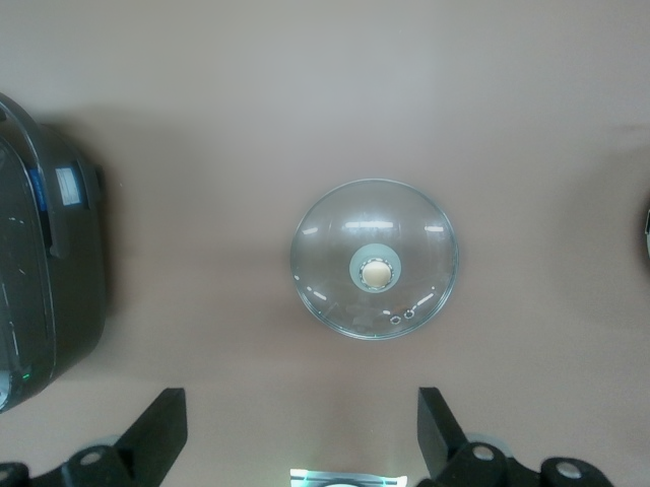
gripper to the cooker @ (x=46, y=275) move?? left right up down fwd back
0.307 meters to the left, 0.007 meters up, 0.276 meters forward
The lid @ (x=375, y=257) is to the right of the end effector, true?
Yes
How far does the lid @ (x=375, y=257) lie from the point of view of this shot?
0.552 meters
